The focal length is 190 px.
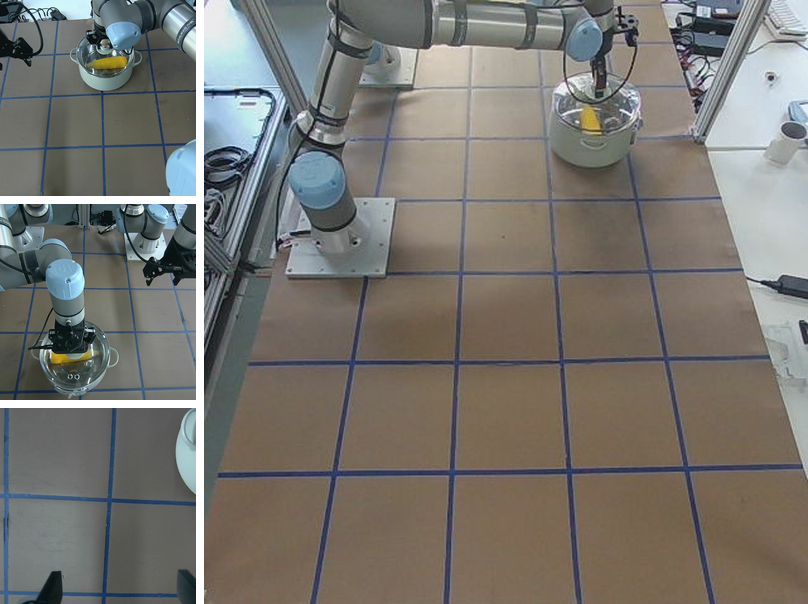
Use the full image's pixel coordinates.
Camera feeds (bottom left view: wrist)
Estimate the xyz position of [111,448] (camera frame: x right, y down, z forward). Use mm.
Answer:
(32, -134, 436)

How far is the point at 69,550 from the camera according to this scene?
1.507ft

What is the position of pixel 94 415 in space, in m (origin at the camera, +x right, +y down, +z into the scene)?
(-0.009, -0.204, 0.427)

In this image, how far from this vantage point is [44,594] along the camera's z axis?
11.4cm

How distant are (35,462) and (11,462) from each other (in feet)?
0.177

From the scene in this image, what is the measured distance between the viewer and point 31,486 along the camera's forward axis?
44.1cm

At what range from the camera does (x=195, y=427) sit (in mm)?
332

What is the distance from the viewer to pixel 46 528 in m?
0.452

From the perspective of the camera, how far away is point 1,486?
440 millimetres

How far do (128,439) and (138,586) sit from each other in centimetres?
36.1

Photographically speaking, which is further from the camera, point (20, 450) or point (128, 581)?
point (128, 581)

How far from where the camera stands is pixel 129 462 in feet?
1.443

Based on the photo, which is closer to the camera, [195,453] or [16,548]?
[195,453]

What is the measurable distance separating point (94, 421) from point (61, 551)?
0.313 meters

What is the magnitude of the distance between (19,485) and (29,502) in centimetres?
4.3

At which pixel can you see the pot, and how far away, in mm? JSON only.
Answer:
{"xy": [195, 469], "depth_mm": 351}

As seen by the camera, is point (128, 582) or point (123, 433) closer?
point (123, 433)

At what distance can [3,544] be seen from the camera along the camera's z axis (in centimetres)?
45.4
